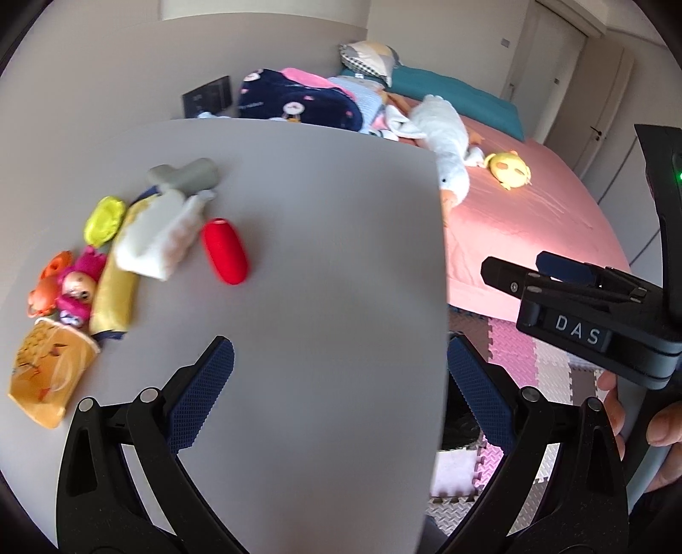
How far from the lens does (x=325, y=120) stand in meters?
0.484

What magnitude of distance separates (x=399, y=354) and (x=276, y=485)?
0.111 metres

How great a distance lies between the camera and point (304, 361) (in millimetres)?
151

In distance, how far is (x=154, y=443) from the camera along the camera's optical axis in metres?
0.043

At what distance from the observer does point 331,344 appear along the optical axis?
0.525ft

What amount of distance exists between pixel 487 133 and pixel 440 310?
1.667 meters

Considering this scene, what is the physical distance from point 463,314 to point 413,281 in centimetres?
98.8

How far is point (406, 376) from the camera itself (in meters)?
0.153

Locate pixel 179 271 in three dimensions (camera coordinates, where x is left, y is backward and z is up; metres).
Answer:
(0.126, -0.176, 0.000)

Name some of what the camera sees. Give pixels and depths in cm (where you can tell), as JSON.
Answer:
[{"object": "yellow-green disc", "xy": [105, 220]}, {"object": "orange snack bag", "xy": [45, 375]}, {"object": "doll", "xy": [79, 286]}, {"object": "bin", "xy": [463, 426], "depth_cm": 59.4}, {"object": "red oval toy", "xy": [225, 252], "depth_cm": 15.2}, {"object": "white plush", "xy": [158, 243], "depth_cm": 14.9}]

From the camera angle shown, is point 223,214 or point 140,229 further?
point 223,214

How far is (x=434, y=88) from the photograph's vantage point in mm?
1389

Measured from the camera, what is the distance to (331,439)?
0.125 metres

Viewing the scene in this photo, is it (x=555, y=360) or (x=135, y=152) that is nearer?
(x=135, y=152)

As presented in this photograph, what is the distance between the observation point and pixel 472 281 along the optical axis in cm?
89.4

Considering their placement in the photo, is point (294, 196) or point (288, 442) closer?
point (288, 442)

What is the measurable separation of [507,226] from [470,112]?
4.016 feet

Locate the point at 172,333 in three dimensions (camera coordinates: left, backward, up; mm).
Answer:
(115, -147, -41)
